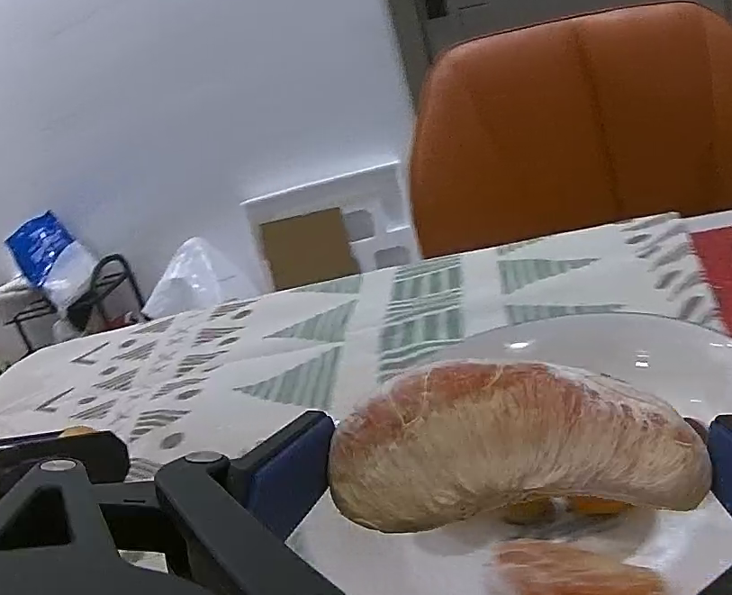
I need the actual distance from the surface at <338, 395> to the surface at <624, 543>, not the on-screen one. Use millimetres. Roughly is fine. 226mm
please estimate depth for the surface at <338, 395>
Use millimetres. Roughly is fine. 427mm
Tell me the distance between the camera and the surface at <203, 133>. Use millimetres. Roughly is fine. 1831mm
